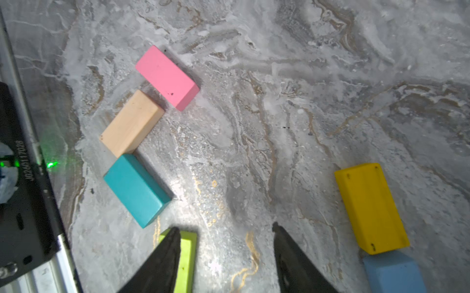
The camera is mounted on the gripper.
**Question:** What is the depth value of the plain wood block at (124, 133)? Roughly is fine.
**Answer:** 154 mm.

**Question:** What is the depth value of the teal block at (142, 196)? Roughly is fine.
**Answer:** 144 mm.

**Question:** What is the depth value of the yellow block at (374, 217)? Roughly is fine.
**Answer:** 124 mm.

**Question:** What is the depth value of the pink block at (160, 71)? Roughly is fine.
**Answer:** 153 mm.

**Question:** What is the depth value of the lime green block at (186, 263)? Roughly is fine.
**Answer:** 138 mm.

